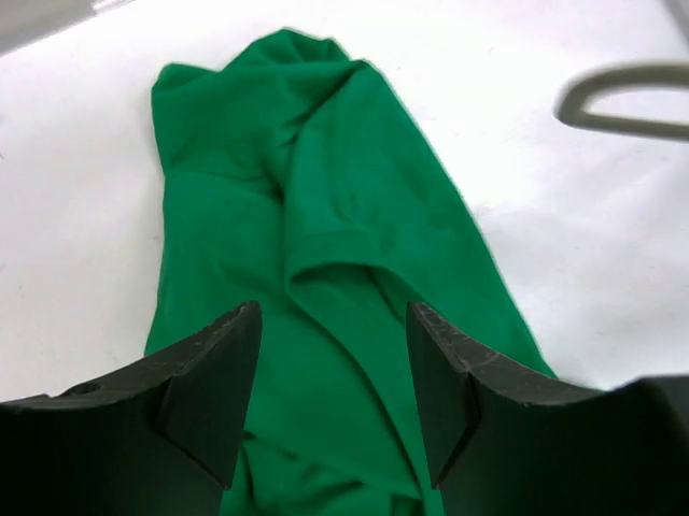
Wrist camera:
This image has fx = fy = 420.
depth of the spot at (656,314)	30.5 cm
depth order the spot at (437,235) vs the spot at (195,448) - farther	The spot at (437,235)
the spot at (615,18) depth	33.7 cm
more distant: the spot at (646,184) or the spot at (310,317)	The spot at (646,184)
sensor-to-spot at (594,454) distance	4.2 cm
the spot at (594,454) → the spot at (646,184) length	35.2 cm
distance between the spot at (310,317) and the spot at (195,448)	15.9 cm
